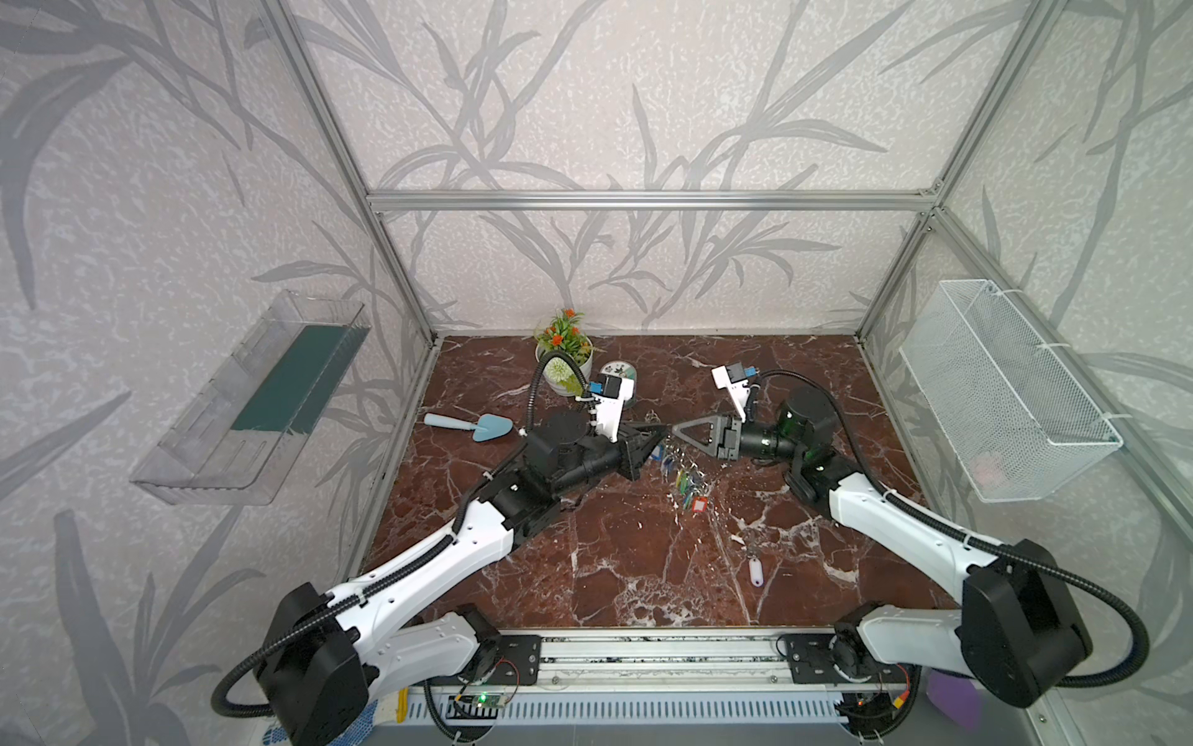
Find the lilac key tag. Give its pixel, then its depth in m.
(756, 571), 0.849 m
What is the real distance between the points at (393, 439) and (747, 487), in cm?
82.3
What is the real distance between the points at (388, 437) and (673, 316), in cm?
77.5
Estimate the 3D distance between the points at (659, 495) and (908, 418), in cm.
65.5
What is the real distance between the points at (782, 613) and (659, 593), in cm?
21.8
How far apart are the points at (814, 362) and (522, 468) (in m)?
0.869
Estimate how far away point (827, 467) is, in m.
0.631
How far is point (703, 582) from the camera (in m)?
0.834
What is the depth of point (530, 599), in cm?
81.7
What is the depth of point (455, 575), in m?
0.494
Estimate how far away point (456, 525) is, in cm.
50.3
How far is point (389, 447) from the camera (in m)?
1.075
